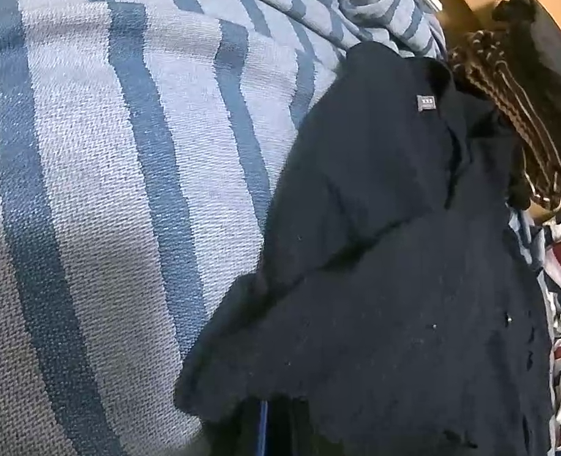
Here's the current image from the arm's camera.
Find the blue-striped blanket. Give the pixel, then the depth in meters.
24,213, 0.083 m
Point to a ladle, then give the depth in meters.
No ladle in view.
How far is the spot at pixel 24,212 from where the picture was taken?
Around 0.083 m.
